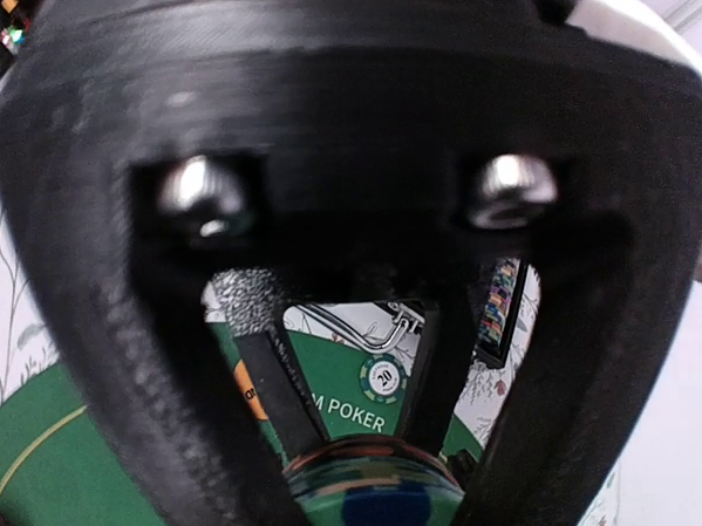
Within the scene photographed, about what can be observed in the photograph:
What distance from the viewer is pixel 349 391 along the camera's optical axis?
0.286 meters

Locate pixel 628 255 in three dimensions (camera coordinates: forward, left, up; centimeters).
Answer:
(2.4, -2.0, 0.1)

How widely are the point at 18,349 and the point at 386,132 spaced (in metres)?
0.294

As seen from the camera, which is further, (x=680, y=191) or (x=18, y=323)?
(x=18, y=323)

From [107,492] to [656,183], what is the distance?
0.290m

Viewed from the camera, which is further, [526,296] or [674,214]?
[526,296]

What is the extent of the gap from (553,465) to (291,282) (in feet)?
0.221

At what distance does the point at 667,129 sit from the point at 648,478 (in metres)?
0.537

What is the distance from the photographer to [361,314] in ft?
1.033

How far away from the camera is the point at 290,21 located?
0.070ft

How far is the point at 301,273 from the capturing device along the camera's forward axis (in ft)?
0.284

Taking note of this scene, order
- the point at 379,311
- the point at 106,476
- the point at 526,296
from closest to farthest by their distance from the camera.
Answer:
the point at 106,476
the point at 379,311
the point at 526,296

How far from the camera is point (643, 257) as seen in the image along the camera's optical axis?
24mm

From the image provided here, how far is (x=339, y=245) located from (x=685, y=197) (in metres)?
0.027

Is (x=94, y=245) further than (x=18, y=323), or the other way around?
(x=18, y=323)

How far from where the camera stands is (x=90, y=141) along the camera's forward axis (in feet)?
0.072

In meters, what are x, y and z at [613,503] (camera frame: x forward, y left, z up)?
(0.360, -0.326, -0.300)

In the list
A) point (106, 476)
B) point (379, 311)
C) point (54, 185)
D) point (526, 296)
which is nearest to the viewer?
point (54, 185)

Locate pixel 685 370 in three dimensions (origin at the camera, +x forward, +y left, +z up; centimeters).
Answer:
(34.5, -39.4, -12.7)

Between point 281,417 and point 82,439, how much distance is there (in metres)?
0.210

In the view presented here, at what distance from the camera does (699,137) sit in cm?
2.2

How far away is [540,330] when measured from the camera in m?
0.033

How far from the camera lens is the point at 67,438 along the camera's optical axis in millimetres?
195
